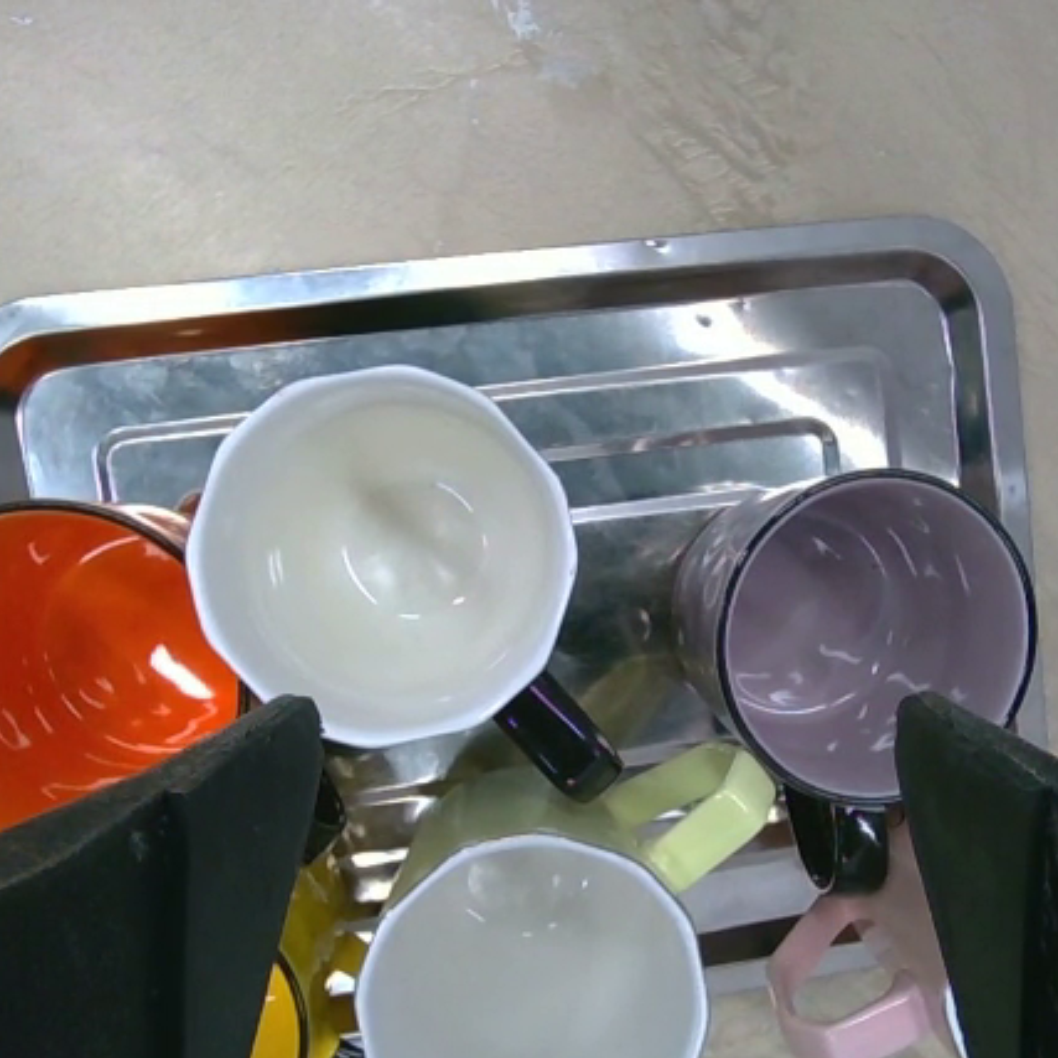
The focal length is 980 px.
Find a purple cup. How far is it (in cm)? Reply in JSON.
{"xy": [836, 595], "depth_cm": 33.7}
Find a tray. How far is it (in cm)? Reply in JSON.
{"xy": [682, 372], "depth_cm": 33.2}
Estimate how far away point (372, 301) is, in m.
0.313
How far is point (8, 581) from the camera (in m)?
0.263
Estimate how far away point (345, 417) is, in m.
0.218
